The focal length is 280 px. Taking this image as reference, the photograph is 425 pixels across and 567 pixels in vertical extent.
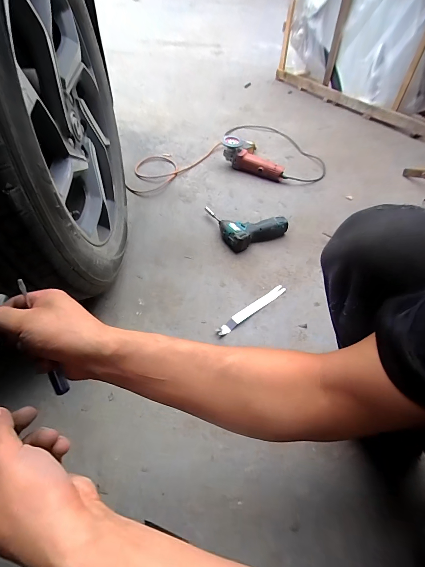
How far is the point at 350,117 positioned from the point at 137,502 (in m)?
1.988

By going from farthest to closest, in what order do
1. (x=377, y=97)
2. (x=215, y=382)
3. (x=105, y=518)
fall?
(x=377, y=97) → (x=215, y=382) → (x=105, y=518)

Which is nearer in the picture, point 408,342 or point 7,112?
point 408,342

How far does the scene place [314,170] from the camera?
1.202 metres

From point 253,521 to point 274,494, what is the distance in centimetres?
5.3

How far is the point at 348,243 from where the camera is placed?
26.9 centimetres

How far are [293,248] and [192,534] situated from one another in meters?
0.731

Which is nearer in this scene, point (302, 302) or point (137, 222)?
point (302, 302)

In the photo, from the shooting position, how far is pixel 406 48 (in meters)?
1.360

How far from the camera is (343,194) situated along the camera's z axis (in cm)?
111.3

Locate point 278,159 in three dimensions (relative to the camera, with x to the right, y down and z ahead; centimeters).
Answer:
(29.8, -56.2, 126.2)

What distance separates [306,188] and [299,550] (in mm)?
1070

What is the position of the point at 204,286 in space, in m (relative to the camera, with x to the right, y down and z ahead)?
(-0.022, 0.010, 0.771)

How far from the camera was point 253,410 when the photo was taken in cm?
26.7

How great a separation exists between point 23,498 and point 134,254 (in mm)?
684

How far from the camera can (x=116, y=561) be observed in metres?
0.176

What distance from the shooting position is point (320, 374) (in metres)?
0.270

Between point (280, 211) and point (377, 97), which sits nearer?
point (280, 211)

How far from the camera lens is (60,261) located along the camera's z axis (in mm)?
416

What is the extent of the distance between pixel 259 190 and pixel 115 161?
52.7 cm

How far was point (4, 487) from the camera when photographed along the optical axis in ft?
0.597

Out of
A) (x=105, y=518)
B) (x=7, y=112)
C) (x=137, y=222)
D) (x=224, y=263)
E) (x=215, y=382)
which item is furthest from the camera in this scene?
(x=137, y=222)

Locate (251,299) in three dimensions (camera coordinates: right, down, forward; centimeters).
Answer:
(10.4, 4.2, 74.8)
